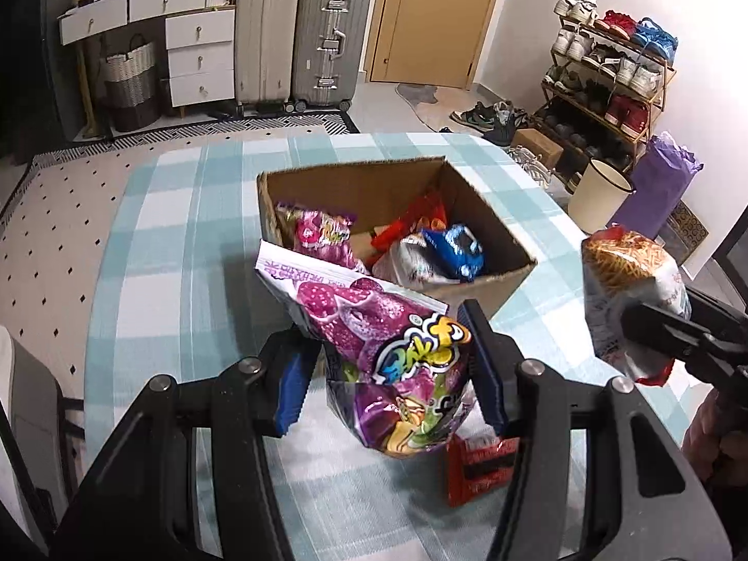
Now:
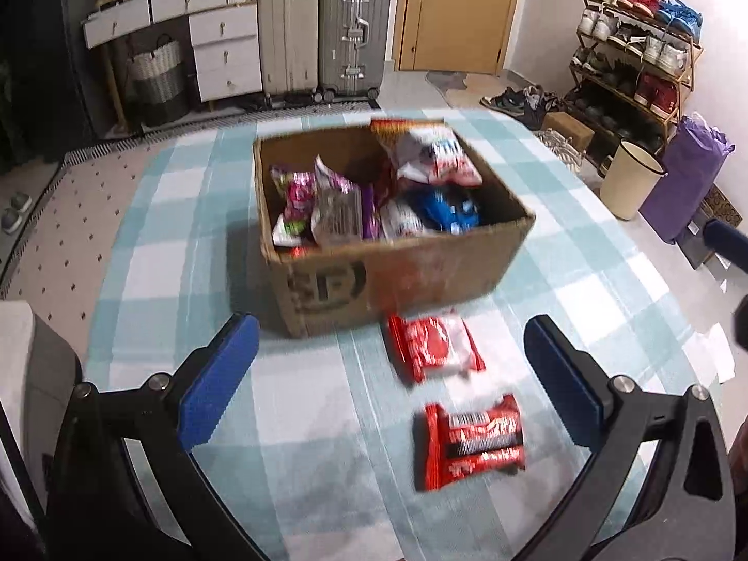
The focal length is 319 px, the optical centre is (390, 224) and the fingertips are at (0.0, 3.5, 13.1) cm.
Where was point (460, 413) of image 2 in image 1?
[474, 438]
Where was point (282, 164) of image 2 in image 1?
[289, 200]
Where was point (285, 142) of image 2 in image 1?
[289, 177]
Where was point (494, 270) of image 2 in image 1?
[494, 306]
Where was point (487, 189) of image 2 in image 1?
[488, 229]
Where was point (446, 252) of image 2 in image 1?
[456, 298]
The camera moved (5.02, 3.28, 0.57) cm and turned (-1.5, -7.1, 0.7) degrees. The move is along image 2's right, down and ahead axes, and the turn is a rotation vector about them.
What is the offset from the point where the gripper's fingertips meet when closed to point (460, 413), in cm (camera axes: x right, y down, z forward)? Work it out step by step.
Match in image 1: (474, 438)
Lens distortion: too large to triangulate
Depth by eye ~ 23.3 cm
Right of the camera ~ 6.0 cm
Down from the camera ~ 16.1 cm
Offset = (right, down, depth) - fingertips = (6.0, 16.1, 23.3) - (0.0, 3.5, 13.1) = (6.0, 12.6, 10.2) cm
Between the fingers? no
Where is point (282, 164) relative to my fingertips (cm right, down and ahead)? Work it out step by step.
Match in image 1: (289, 200)
Lens distortion: small
Corrected for the turn = (289, 200) rotated by (1.5, 7.1, -0.7) degrees = (331, 193)
Parallax in x = 331 - 282 = 49 px
Pixels from centre = 331 - 390 = -59 px
Depth = (focal length * move right - pixels from centre * move ahead) / parallax = (319 * 5.02 - (-59) * 0.57) / 49 = (1601.38 - (-33.63)) / 49 = 1635.01 / 49 = 33.4 cm
Right of the camera ~ -11.9 cm
Down from the camera ~ -6.6 cm
Offset = (right, down, depth) - fingertips = (-11.9, -6.6, 33.4) - (0.0, 3.5, 13.1) = (-11.9, -10.1, 20.3) cm
Between the fingers? no
